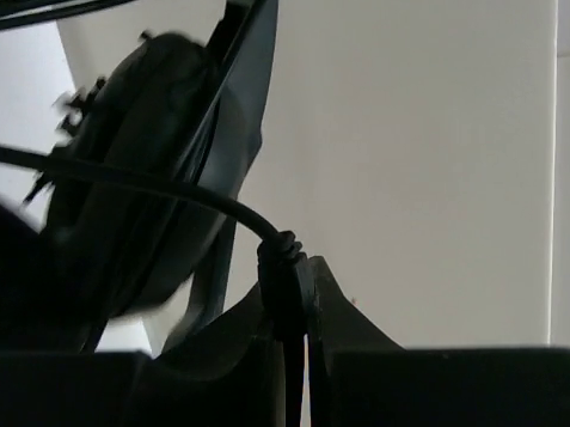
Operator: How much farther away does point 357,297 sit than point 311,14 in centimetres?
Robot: roughly 12.1 cm
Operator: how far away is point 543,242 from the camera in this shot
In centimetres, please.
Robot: roughly 48.9 cm
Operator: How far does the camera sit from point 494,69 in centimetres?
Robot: roughly 43.8 cm
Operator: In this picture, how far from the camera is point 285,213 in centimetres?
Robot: roughly 58.3 cm
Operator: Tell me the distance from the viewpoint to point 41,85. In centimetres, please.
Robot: roughly 54.8 cm
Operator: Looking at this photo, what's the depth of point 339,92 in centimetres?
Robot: roughly 49.8 cm
